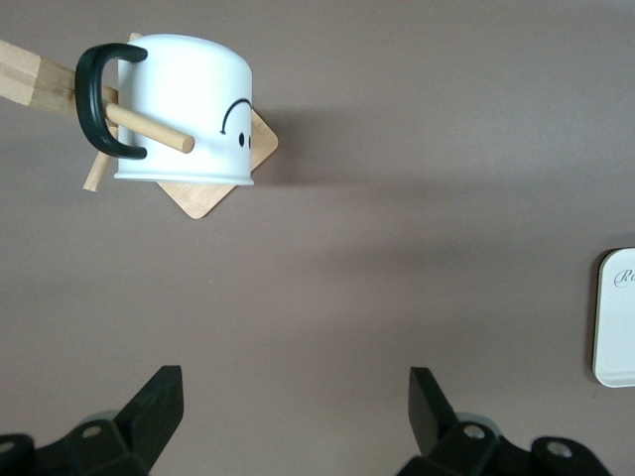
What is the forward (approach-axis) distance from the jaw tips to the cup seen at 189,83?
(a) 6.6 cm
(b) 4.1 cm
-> (a)
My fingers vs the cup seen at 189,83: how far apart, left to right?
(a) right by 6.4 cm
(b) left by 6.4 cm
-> (b)
